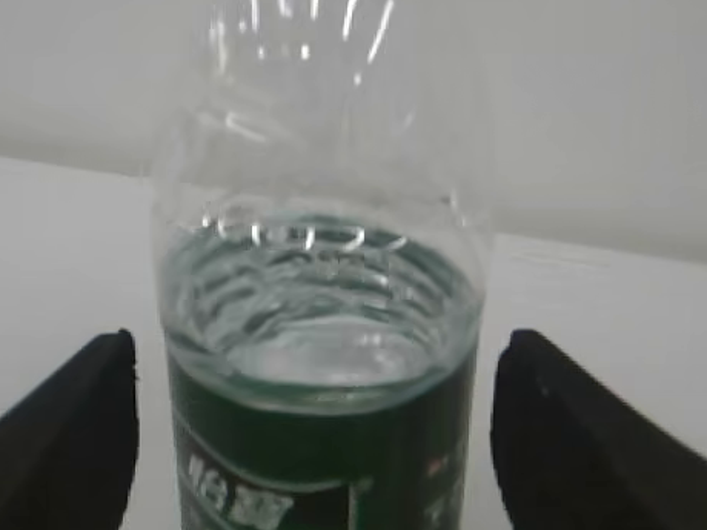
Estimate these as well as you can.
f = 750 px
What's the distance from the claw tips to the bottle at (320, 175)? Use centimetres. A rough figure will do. It measures 23 centimetres.
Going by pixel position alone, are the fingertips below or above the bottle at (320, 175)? The fingertips appear below the bottle at (320, 175) in the frame.
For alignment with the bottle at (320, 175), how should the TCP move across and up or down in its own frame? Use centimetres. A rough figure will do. Shift 1 centimetre right and 6 centimetres down.
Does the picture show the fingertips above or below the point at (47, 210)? The fingertips appear below the point at (47, 210) in the picture.
